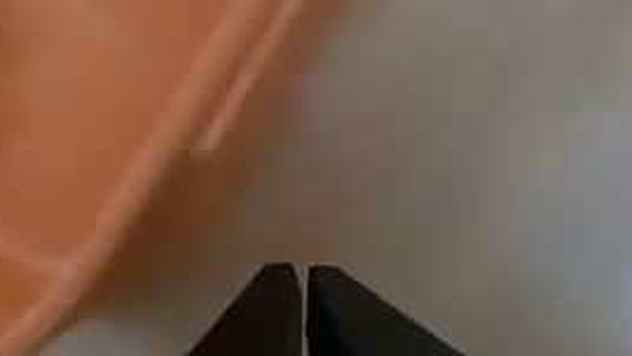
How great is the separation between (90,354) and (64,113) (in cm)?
4.7

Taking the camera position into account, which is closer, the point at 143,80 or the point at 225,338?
the point at 225,338

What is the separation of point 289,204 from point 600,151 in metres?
0.056

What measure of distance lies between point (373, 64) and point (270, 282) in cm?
6.0

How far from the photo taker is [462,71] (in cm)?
14.4

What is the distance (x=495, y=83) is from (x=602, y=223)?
3.1 centimetres

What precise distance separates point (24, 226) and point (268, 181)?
48 mm

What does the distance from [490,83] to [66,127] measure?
81 mm

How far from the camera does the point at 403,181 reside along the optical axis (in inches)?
5.56

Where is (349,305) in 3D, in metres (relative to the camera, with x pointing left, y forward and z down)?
(-0.004, 0.091, 0.015)

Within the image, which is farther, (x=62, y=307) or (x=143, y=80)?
(x=143, y=80)

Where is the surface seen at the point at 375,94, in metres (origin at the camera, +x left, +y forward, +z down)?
(-0.011, 0.144, -0.016)

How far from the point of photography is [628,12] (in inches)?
5.63

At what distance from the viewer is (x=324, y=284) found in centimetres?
9.8

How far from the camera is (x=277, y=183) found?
0.143 metres

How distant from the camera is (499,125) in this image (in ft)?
0.465

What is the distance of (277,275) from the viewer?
102 mm

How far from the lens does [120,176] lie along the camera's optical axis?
14.1 centimetres

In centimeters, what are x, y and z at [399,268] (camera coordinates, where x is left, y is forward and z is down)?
(-1.4, 13.9, 1.6)

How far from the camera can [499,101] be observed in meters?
0.142

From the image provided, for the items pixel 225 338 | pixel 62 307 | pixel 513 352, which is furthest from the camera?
pixel 513 352

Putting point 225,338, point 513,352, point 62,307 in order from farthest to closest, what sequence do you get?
point 513,352, point 62,307, point 225,338
